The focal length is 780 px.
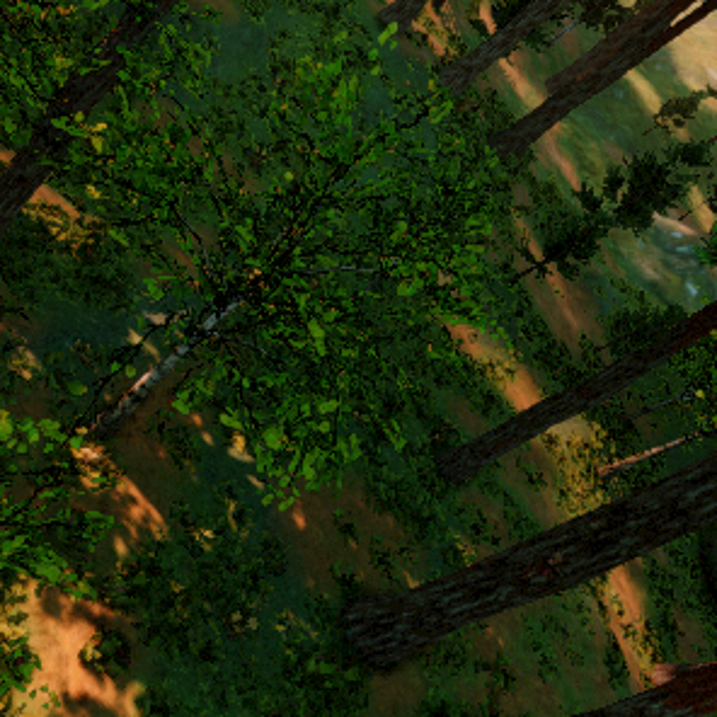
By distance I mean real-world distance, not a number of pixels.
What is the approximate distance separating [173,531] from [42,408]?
3.13m

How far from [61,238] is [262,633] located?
9143 mm

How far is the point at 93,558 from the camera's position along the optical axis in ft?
38.4

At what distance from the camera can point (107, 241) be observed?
56.0 ft

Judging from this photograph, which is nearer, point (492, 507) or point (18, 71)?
point (18, 71)

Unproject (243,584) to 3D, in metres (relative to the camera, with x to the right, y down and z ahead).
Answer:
(-2.07, 4.00, 13.25)

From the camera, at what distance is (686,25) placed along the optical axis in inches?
1233

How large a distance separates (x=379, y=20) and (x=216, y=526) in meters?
22.5

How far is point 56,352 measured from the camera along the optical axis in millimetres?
13717

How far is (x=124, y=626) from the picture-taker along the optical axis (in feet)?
37.2

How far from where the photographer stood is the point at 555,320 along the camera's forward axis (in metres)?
30.2

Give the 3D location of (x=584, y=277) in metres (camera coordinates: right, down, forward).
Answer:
(9.23, -3.30, 34.47)

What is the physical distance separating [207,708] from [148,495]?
3740 mm

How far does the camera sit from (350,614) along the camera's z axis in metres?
14.1

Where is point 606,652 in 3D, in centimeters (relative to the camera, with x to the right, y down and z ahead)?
(604, 741, 1998)

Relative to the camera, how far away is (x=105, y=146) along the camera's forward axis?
10.7m

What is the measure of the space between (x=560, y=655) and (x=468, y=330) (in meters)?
10.4

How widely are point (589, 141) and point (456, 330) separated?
23.6 metres

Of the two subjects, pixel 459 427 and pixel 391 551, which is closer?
pixel 391 551

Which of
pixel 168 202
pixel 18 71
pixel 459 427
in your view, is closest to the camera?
pixel 168 202

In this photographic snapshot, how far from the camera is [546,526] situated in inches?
831

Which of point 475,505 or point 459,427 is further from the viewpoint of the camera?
point 459,427

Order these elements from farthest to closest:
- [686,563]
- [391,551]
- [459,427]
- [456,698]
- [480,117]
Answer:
[480,117]
[686,563]
[459,427]
[391,551]
[456,698]
